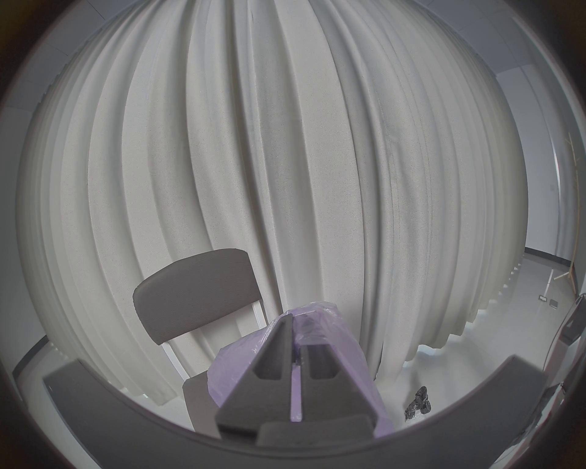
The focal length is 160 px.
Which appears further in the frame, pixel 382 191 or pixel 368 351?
pixel 368 351

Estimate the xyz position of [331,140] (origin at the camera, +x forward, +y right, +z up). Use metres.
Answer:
(0.375, 0.104, 0.251)

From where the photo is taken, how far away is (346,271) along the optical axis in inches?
17.42

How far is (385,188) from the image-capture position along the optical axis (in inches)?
14.53

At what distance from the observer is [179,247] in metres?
0.429

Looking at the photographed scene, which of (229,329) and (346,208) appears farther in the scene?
(229,329)

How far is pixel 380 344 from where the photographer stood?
47.5cm

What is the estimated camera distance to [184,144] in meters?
0.413

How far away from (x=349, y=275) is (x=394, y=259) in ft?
0.502

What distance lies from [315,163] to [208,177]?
34.0 centimetres

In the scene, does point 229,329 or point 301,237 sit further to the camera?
point 229,329

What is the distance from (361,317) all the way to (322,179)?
0.439 m

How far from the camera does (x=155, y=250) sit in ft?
1.309

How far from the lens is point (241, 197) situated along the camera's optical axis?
404 millimetres

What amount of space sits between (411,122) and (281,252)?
1.651 feet

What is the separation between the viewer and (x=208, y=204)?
476mm

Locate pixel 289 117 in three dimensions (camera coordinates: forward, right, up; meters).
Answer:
(0.359, -0.007, 0.313)

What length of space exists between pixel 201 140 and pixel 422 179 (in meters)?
0.671

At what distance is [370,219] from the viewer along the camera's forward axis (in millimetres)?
411

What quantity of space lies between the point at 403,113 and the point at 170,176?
2.323 ft

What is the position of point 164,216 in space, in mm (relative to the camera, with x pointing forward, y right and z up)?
(397, -385, 58)
